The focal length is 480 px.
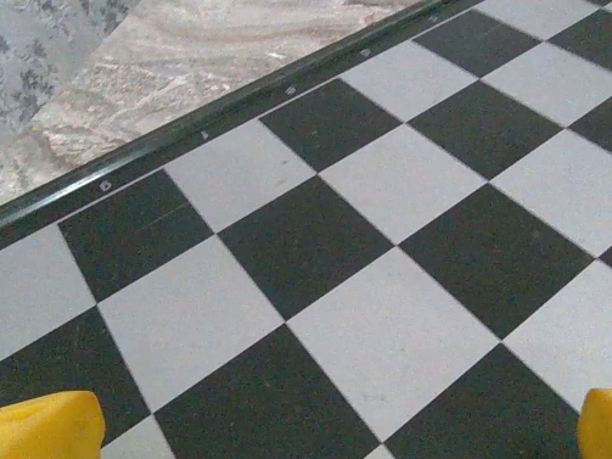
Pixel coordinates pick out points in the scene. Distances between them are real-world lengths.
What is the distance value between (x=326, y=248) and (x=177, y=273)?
1.81 inches

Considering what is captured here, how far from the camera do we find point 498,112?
17.4cm

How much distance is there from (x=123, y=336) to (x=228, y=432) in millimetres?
42

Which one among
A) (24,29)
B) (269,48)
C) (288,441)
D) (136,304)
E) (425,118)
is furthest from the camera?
(24,29)

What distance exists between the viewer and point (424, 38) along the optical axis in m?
0.210

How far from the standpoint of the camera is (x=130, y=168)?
178 millimetres

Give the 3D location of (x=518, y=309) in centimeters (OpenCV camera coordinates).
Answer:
(5.7, 2.1, 12.4)

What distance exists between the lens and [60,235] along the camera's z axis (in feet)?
0.531

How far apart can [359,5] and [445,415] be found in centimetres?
27.5

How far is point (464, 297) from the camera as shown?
0.421 feet

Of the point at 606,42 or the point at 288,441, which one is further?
the point at 606,42

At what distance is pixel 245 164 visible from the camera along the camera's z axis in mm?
174

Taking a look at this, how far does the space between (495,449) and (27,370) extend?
12.2cm

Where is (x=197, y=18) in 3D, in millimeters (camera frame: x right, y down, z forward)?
(-72, -140, 323)

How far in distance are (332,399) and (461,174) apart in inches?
3.37

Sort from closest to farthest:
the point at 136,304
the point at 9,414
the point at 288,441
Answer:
the point at 9,414, the point at 288,441, the point at 136,304

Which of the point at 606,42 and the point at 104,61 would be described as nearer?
the point at 606,42

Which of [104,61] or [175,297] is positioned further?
[104,61]

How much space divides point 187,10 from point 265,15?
58 mm

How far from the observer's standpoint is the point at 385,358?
0.396ft

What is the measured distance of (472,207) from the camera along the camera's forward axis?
147 millimetres

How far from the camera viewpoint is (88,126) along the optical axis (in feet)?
0.871

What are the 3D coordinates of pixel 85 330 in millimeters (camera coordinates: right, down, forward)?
(-62, 29, 137)
